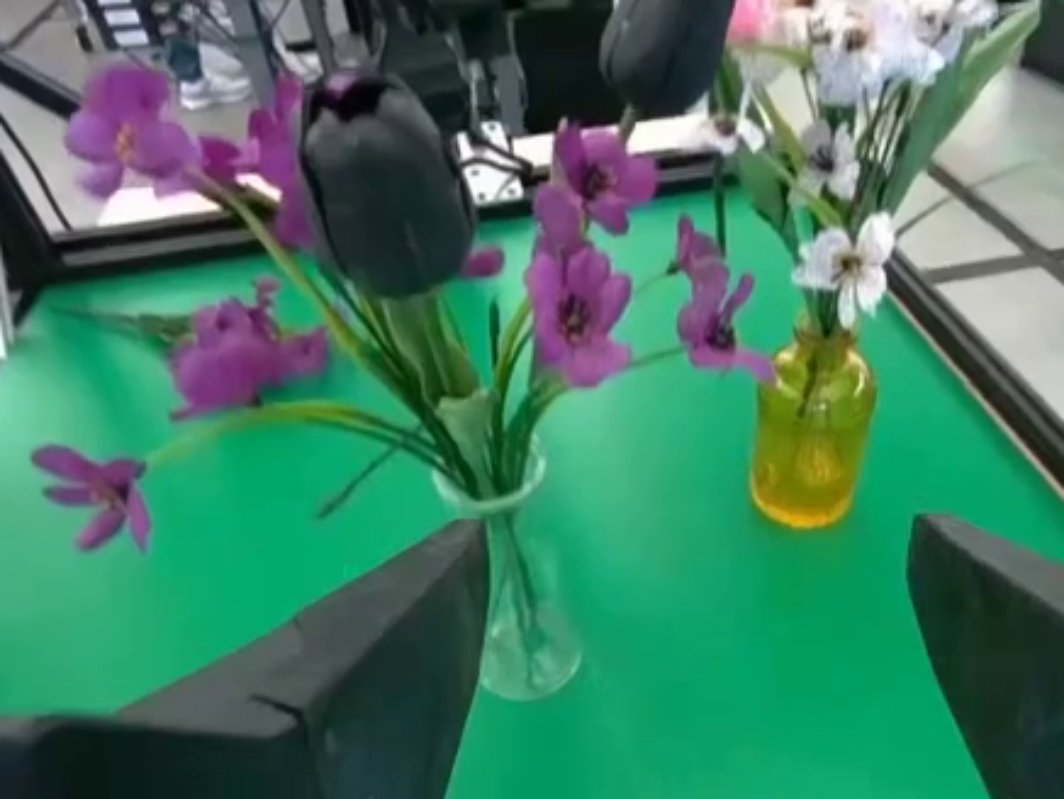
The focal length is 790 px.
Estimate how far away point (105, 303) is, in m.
0.709
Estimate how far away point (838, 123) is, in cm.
31.3
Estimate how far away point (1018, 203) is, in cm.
279.5
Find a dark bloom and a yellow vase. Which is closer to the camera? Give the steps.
Dark bloom: pixel (390, 213), depth ≈ 15.2 cm
Yellow vase: pixel (819, 398), depth ≈ 42.3 cm
Comparison: 15.2 < 42.3
Closer to the camera: dark bloom
